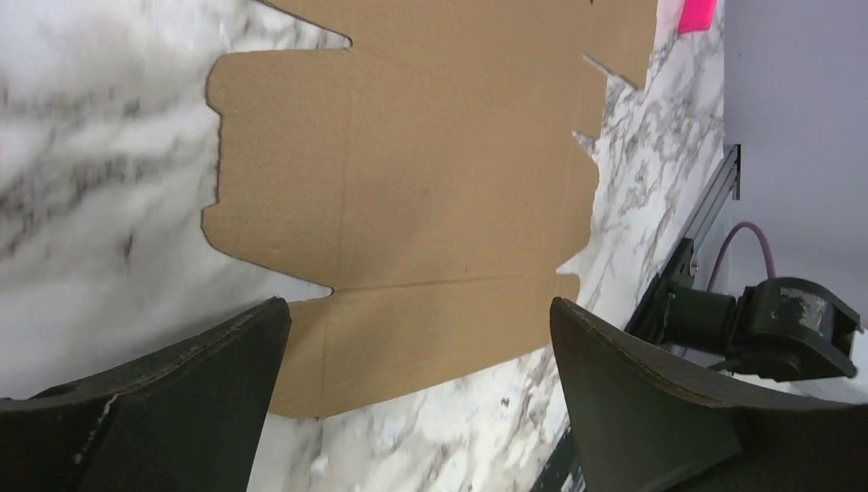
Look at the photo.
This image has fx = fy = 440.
> What's the camera depth reading for the cardboard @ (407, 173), in cm? A rough figure will do. Just the number.
19
